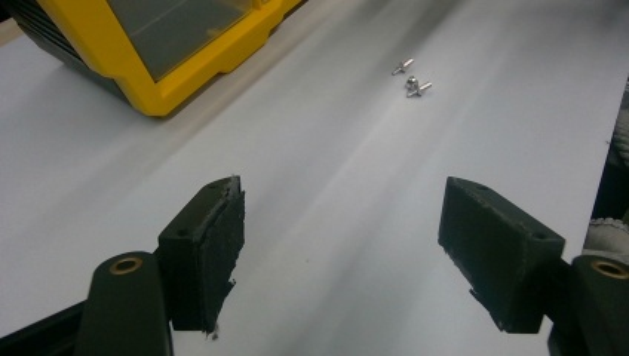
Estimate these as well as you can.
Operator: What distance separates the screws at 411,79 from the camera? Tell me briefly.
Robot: The depth of the screws at 411,79 is 258 millimetres.
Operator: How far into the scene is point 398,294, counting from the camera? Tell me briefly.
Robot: From where the picture was taken, point 398,294 is about 178 millimetres away.
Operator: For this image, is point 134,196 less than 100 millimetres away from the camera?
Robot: no
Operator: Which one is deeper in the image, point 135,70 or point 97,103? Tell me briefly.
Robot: Checking point 97,103 against point 135,70, the farther from the camera turns out to be point 97,103.
